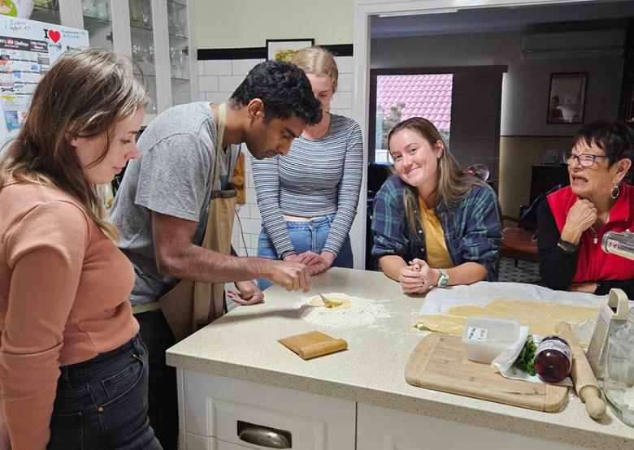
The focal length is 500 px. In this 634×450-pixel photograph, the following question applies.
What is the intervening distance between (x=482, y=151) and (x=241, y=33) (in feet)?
14.8

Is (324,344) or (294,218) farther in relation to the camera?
(294,218)

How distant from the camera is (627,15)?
18.8ft

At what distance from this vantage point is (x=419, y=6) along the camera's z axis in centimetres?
273

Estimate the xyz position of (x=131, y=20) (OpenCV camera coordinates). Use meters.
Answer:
(-0.93, -1.03, 2.53)

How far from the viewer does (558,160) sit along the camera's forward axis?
6402 mm

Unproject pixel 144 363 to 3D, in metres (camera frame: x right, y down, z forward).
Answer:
(-0.34, 0.28, 1.00)

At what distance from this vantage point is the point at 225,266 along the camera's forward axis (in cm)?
126

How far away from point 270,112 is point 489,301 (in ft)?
2.68

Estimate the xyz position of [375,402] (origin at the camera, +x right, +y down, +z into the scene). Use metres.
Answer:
(0.12, 0.36, 1.01)

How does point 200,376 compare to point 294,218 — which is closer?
point 200,376

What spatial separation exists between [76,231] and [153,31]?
2256mm

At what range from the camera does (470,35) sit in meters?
6.56

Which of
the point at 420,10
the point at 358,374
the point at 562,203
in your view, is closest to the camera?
the point at 358,374

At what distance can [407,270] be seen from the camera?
156 centimetres

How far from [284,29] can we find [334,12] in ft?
1.06

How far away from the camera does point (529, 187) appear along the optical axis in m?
6.63

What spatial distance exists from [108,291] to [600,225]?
1.54 meters

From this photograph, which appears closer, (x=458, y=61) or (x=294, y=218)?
(x=294, y=218)

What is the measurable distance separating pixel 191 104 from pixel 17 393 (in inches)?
31.3

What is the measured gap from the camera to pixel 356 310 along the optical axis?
1.42 meters

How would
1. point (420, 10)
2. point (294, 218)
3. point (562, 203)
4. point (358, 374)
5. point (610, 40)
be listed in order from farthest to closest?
point (610, 40) > point (420, 10) > point (294, 218) > point (562, 203) > point (358, 374)

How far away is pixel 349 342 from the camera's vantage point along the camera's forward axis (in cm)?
122
